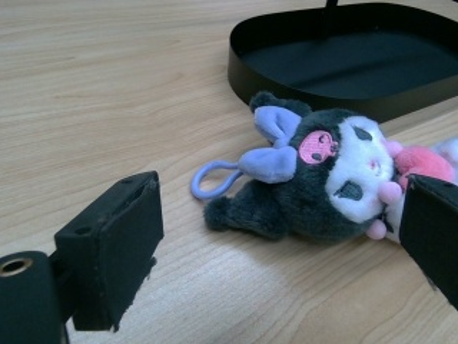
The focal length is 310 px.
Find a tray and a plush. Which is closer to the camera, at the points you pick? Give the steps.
Tray: at (377, 59), depth ≈ 33.4 cm
Plush: at (322, 192), depth ≈ 14.1 cm
Comparison: 14.1 < 33.4
Closer: plush
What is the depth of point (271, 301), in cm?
14.2
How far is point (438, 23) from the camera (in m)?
0.372
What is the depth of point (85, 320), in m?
0.068
